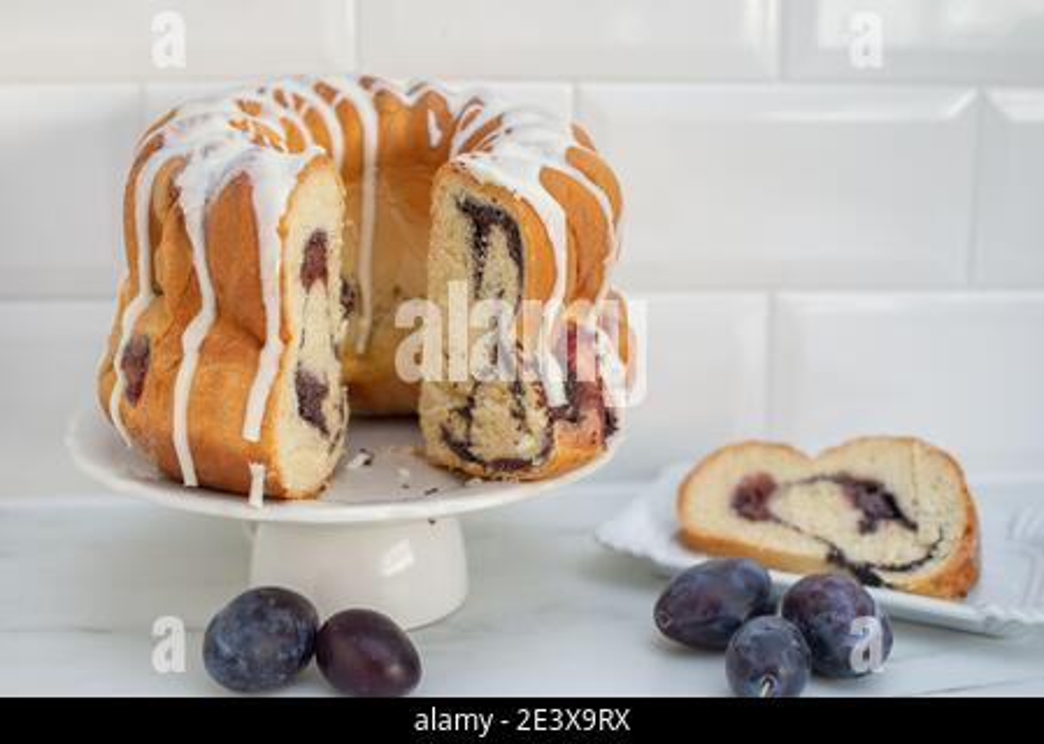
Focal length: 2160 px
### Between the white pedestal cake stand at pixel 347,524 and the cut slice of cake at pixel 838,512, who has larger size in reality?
white pedestal cake stand

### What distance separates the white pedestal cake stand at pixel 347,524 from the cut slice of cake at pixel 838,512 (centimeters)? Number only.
23.3

